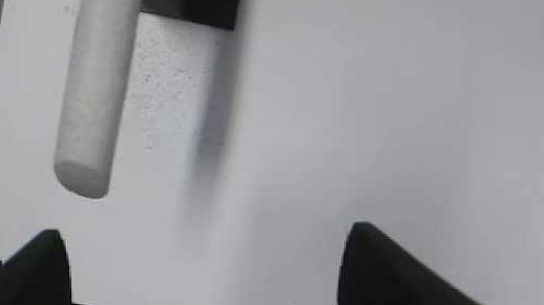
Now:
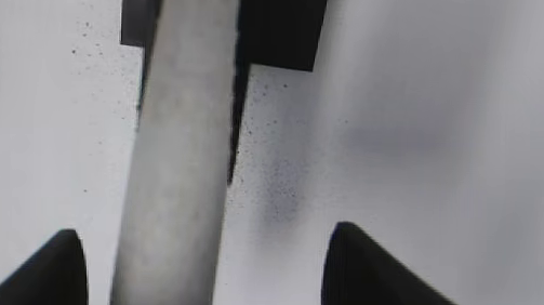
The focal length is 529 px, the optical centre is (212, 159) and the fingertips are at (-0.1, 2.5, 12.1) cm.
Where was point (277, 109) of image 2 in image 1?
[210, 61]
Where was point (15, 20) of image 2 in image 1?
out of view
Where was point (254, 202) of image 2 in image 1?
[190, 135]
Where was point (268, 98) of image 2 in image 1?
[204, 52]
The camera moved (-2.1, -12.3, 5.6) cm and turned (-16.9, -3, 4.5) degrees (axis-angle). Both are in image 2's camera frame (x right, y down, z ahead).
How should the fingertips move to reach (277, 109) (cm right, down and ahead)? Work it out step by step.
Match in image 1: (210, 61)
Lens distortion: small
With the camera's turn undone = (210, 61) rotated by (16.9, 3, -4.5) degrees = (224, -116)
Disparity in y = -116 − 109 = -225 px
Pixels from centre = -116 − 159 = -275 px
Depth = (focal length × move down − pixels from centre × move ahead) / disparity = (529 × (-12.3) − (-275) × 5.6) / (-225) = (-6506.7 − (-1540)) / (-225) = -4966.7 / (-225) = 22.1 cm
Right of the camera = (x − centre x) × depth / focal length = (277 − 212) × 22.1 / 529 = 2.7 cm
Down from the camera = (y − centre y) × depth / focal length = (109 − 159) × 22.1 / 529 = -2.1 cm
From the fingertips = (right, down, depth) − fingertips = (2.7, -2.1, 22.1) − (-0.1, 2.5, 12.1) = (2.8, -4.6, 10.0) cm
Between the fingers? no
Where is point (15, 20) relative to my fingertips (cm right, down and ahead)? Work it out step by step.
Match in image 1: out of view, so can't triangulate
Estimated depth ≈ 21.2 cm
Right of the camera = (x − centre x) × depth / focal length = (15 − 212) × 21.2 / 529 = -7.9 cm
Down from the camera = (y − centre y) × depth / focal length = (20 − 159) × 21.2 / 529 = -5.6 cm
From the fingertips = (right, down, depth) − fingertips = (-7.9, -5.6, 21.2) − (-0.1, 2.5, 12.1) = (-7.8, -8.1, 9.1) cm
Between the fingers? no
